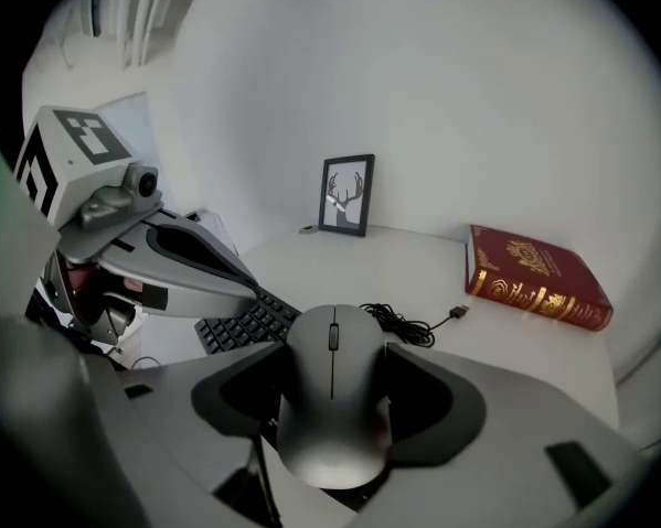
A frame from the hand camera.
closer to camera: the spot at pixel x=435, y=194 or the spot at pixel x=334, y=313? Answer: The nearer one is the spot at pixel x=334, y=313.
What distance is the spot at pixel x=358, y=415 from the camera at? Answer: Around 6.5 centimeters.
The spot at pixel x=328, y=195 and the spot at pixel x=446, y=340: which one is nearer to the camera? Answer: The spot at pixel x=446, y=340 is closest.
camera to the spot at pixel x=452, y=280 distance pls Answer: 23.5 centimeters from the camera.
